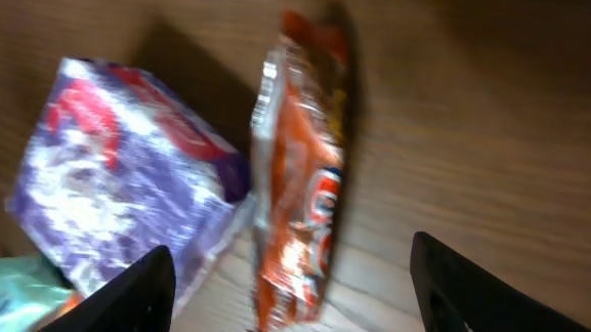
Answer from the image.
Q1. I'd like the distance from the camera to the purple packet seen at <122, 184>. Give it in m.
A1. Roughly 0.171m.

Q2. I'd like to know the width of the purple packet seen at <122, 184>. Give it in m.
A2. Roughly 0.133m.

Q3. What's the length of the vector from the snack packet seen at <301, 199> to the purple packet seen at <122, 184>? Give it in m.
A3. Roughly 0.093m.

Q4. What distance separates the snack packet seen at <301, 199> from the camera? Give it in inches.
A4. Roughly 6.5in.

